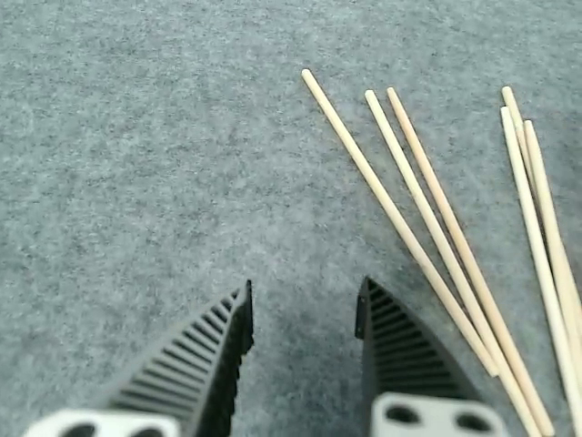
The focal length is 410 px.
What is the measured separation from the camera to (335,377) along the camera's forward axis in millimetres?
174

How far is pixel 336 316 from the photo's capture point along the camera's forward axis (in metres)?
0.186

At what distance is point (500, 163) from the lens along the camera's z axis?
237 mm

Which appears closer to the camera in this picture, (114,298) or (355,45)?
(114,298)

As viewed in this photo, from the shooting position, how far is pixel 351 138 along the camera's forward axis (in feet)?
0.767

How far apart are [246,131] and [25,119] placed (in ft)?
0.401

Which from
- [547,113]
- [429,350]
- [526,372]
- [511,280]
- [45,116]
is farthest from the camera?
[547,113]

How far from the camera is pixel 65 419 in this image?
0.233ft

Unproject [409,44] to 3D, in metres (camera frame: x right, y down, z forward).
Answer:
(0.082, -0.119, 0.282)

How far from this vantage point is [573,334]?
0.623ft

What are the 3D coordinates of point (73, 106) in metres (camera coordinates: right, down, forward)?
(-0.123, -0.063, 0.234)

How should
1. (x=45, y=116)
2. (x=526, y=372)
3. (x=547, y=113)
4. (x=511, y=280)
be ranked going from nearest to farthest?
(x=526, y=372), (x=511, y=280), (x=45, y=116), (x=547, y=113)

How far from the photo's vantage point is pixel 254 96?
24.8cm

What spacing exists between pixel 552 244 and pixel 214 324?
189mm

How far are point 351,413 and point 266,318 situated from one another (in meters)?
0.052

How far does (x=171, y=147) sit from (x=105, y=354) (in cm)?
11.0

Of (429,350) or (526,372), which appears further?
(526,372)

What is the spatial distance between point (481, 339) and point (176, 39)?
0.248 metres

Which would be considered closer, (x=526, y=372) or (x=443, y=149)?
(x=526, y=372)

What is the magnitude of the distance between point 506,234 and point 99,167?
0.215m

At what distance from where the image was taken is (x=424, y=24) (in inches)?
11.58

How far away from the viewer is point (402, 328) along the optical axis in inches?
4.05

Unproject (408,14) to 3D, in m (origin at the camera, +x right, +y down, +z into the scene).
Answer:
(0.086, -0.147, 0.299)
